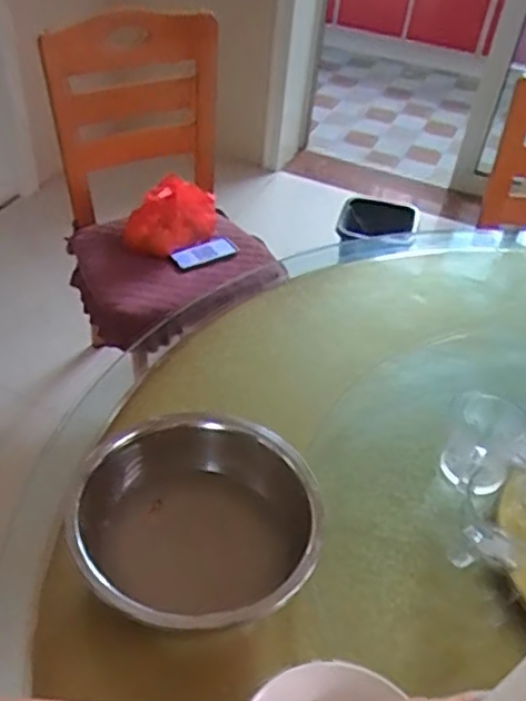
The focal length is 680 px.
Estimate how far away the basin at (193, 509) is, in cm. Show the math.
Endpoints: (66, 522), (321, 522)
Actual size ~ 27.3 cm
Size in the image = 321 - 66 = 255 px
Distance from the camera = focal length * actual size / size in the image = 680 * 27.3 / 255 = 72.8 cm
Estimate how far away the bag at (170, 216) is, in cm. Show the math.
Endpoints: (126, 220), (217, 220)
Actual size ~ 22.0 cm
Size in the image = 217 - 126 = 91 px
Distance from the camera = focal length * actual size / size in the image = 680 * 22.0 / 91 = 164.4 cm
